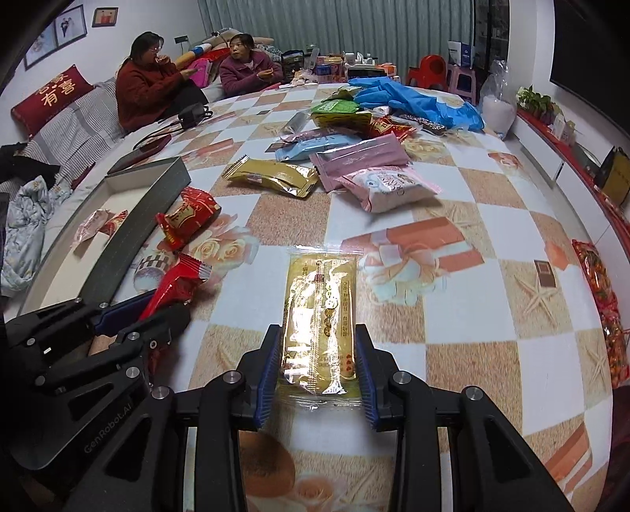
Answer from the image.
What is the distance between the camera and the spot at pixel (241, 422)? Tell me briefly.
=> Close to 6.4cm.
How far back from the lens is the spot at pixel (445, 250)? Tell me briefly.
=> 15.3cm or so.
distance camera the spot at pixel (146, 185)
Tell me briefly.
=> Depth: 26.0cm.
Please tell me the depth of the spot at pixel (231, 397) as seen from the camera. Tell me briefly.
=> Around 6.8cm.
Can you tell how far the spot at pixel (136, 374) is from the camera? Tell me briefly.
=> It's 7.5cm away.
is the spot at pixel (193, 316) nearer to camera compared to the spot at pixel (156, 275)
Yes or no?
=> Yes
